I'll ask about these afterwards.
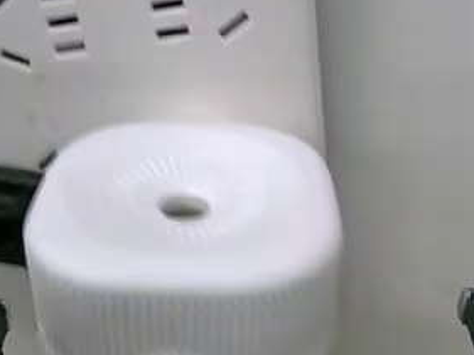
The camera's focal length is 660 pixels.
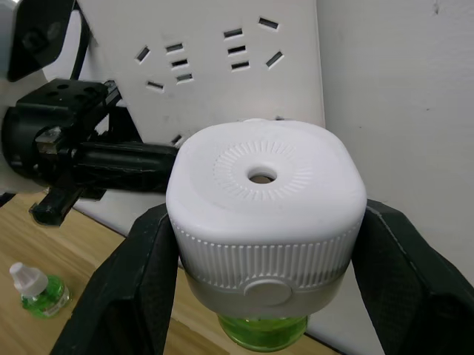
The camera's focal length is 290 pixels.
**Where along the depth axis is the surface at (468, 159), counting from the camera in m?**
approximately 0.148 m

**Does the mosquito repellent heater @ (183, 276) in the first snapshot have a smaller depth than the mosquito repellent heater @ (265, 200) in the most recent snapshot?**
no

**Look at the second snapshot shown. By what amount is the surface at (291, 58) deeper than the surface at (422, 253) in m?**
approximately 0.045 m

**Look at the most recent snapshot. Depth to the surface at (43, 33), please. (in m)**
approximately 0.118 m

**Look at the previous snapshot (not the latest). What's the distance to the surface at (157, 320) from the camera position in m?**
approximately 0.103 m

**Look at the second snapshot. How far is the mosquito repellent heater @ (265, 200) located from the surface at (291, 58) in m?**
approximately 0.062 m

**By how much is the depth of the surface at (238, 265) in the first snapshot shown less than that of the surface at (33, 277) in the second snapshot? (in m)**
0.215 m

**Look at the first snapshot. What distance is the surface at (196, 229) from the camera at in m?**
approximately 0.115 m

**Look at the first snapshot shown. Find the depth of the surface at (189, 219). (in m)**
approximately 0.128 m

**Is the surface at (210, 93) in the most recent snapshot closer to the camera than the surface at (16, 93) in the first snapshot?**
yes

